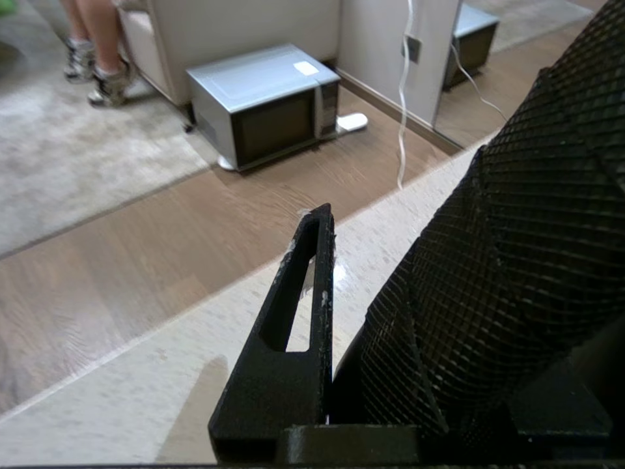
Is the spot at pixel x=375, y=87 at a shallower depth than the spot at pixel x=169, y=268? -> No
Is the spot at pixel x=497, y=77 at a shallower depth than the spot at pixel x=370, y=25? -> No
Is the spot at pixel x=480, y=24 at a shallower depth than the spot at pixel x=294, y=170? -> No
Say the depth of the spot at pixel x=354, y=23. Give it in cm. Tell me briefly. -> Depth: 185cm.
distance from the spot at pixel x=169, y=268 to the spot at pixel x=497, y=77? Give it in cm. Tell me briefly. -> ~185cm
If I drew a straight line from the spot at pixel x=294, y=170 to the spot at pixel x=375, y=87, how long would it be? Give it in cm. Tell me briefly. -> 60cm or so.
